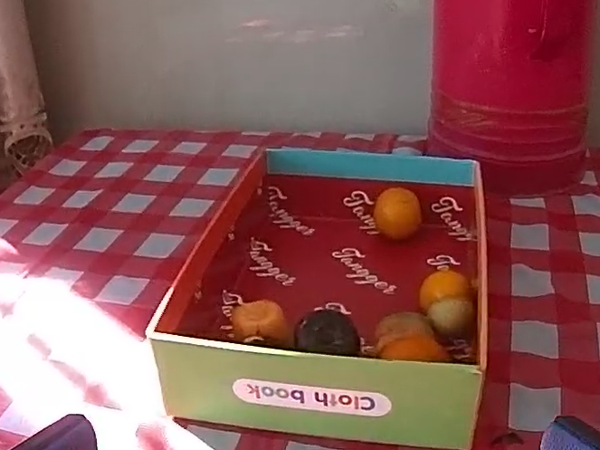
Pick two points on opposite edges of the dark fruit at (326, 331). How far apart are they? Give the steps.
True size ≈ 3.4 cm
Endpoints: (295, 329), (357, 334)
Apparent size = √((357 − 295)² + (334 − 329)²) = 62 px
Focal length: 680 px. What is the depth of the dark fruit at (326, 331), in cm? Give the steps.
Distance = focal length × true size ÷ apparent size = 680 × 3.4 ÷ 62 = 37.3 cm
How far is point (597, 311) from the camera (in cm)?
41.9
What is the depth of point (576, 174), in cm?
57.2
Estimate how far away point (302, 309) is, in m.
0.432
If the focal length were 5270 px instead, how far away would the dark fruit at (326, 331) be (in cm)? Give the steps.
Distance = focal length × true size ÷ apparent size = 5270 × 3.4 ÷ 62 = 289.0 cm
